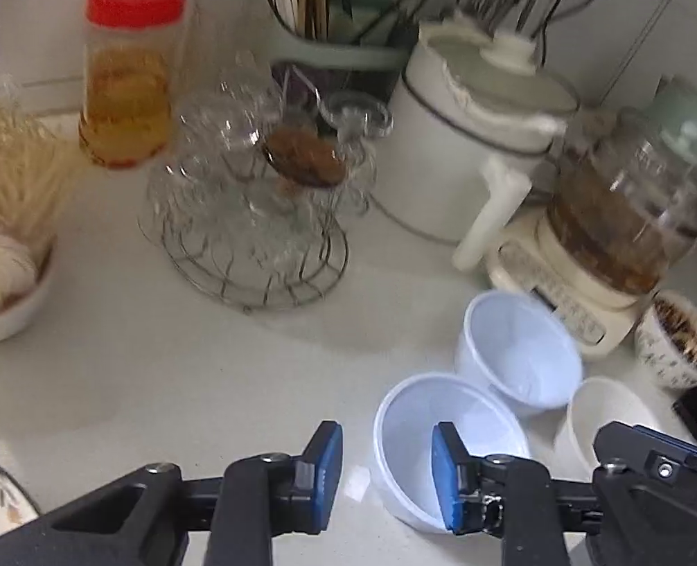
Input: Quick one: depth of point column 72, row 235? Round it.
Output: 40 cm.
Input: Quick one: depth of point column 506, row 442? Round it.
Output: 36 cm.
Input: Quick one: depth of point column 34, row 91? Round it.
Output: 45 cm.
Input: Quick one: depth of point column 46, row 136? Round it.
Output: 31 cm.
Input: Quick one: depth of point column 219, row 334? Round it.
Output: 38 cm.
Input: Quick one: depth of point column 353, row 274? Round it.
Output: 47 cm.
